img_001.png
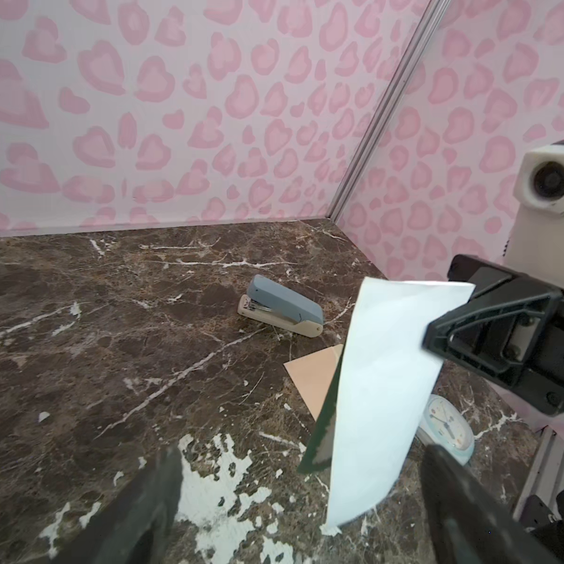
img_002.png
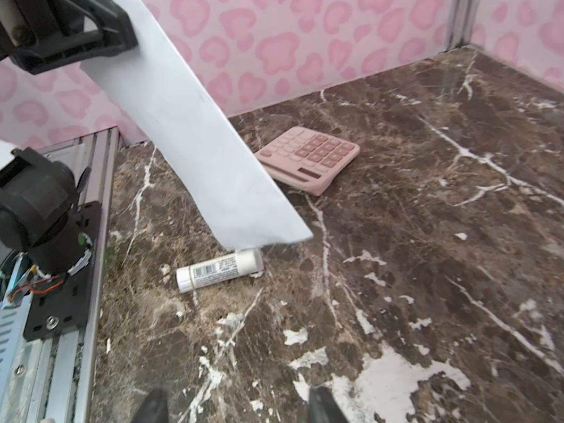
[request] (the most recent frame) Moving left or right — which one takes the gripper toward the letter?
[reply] Left.
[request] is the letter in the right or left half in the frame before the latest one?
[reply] Right.
